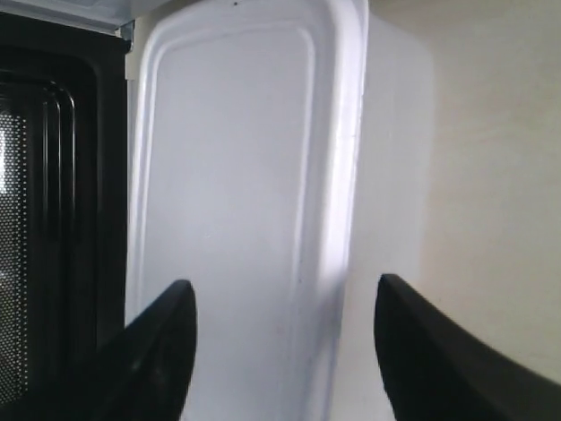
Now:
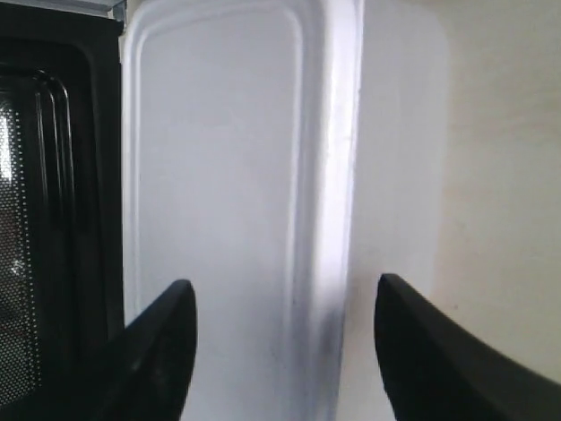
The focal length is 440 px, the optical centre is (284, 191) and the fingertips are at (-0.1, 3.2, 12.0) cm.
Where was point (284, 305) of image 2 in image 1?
[289, 296]
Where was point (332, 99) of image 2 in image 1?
[340, 101]
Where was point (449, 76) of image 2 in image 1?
[434, 93]
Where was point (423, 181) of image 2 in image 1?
[411, 185]
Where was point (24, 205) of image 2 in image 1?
[24, 215]
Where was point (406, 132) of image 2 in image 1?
[397, 141]
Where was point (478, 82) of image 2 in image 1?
[458, 99]
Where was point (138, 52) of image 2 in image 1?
[155, 65]
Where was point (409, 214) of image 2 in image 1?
[399, 214]
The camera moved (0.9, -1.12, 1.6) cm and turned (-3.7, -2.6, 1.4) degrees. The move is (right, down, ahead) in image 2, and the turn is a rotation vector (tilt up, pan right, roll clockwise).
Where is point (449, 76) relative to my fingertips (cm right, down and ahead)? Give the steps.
Match in image 1: (434, 93)
Lens distortion: small
Without the rotation = (434, 93) rotated by (3.7, 2.6, -1.4) degrees = (457, 57)
Parallax in y = 57 - 76 = -19 px
Pixels from centre = 57 - 191 = -134 px
Depth = (focal length · move down - pixels from centre · move ahead) / parallax = (440 · (-1.12) - (-134) · 1.6) / (-19) = (-492.8 - (-214.4)) / (-19) = -278.4 / (-19) = 14.7 cm
Right of the camera = (x - centre x) · depth / focal length = (449 - 284) · 14.7 / 440 = 5.5 cm
Down from the camera = (y - centre y) · depth / focal length = (76 - 191) · 14.7 / 440 = -3.8 cm
From the fingertips = (right, down, depth) - fingertips = (5.5, -3.8, 14.7) - (-0.1, 3.2, 12.0) = (5.6, -7.0, 2.7) cm
Would the fingertips close on that exact spot? no
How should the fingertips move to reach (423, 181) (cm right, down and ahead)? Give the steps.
Match in image 1: (411, 185)
Lens distortion: small
Without the rotation = (411, 185) rotated by (3.7, 2.6, -1.4) degrees = (433, 153)
Parallax in y = 153 - 181 = -28 px
Pixels from centre = 153 - 191 = -38 px
Depth = (focal length · move down - pixels from centre · move ahead) / parallax = (440 · (-1.12) - (-38) · 1.6) / (-28) = (-492.8 - (-60.8)) / (-28) = -432 / (-28) = 15.4 cm
Right of the camera = (x - centre x) · depth / focal length = (423 - 284) · 15.4 / 440 = 4.9 cm
Down from the camera = (y - centre y) · depth / focal length = (181 - 191) · 15.4 / 440 = -0.3 cm
From the fingertips = (right, down, depth) - fingertips = (4.9, -0.3, 15.4) - (-0.1, 3.2, 12.0) = (5.0, -3.5, 3.4) cm
Would the fingertips close on that exact spot? no
